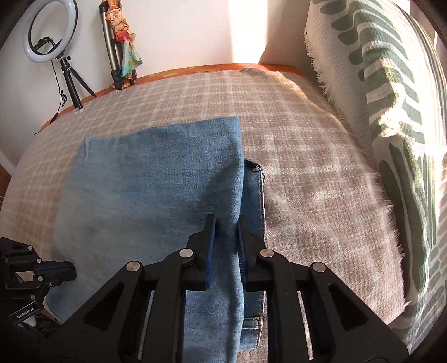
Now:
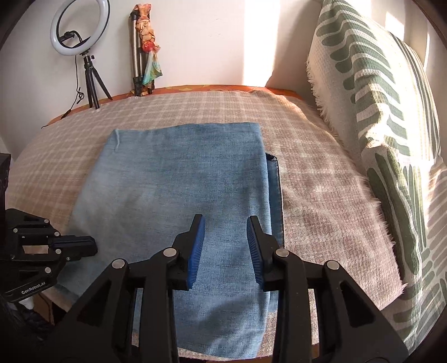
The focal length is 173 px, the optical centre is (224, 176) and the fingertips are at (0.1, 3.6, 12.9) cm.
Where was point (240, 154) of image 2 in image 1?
[210, 168]
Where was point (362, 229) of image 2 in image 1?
[369, 246]
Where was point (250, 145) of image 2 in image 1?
[223, 154]
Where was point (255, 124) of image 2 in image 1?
[233, 119]
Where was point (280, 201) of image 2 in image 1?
[262, 221]
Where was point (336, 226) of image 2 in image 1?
[337, 247]
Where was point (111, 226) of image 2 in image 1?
[87, 249]
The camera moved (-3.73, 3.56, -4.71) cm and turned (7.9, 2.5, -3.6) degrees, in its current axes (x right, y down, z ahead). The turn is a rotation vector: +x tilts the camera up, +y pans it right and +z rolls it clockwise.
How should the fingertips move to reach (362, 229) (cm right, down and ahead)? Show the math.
In image 1: (369, 246)
Lens distortion: too large to triangulate
Depth ≈ 18.0 cm
Right of the camera ≈ 20.0 cm
Down from the camera ≈ 7.8 cm
Offset = (right, down, depth) - fingertips = (20.0, 7.8, 18.0) - (0.1, 3.6, 12.9) = (19.9, 4.2, 5.1) cm
Between the fingers? no
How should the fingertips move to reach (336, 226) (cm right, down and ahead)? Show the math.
In image 1: (337, 247)
Lens distortion: too large to triangulate
Depth ≈ 18.0 cm
Right of the camera ≈ 14.4 cm
Down from the camera ≈ 6.4 cm
Offset = (right, down, depth) - fingertips = (14.4, 6.4, 18.0) - (0.1, 3.6, 12.9) = (14.3, 2.8, 5.1) cm
Between the fingers? no
